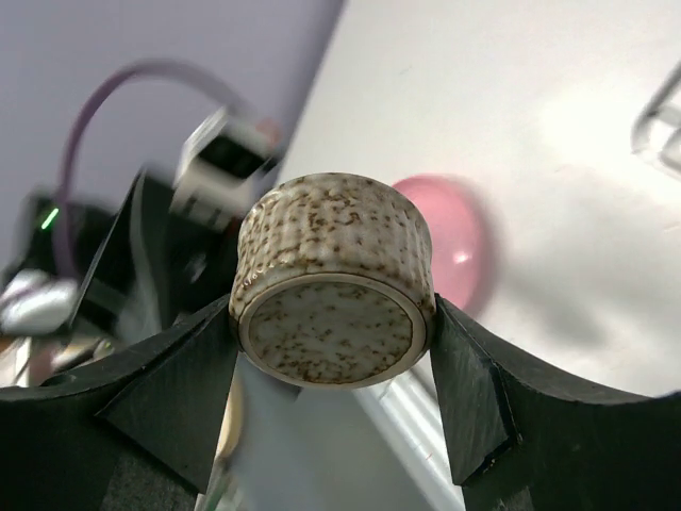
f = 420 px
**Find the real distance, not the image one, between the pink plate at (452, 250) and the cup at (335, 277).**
16.0 inches

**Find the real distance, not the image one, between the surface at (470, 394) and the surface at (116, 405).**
2.7 inches

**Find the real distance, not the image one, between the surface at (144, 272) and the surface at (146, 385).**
6.6 inches

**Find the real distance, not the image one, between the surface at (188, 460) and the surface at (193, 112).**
28.8 inches

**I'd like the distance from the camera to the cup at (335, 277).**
4.4 inches

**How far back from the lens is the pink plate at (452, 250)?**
19.5 inches

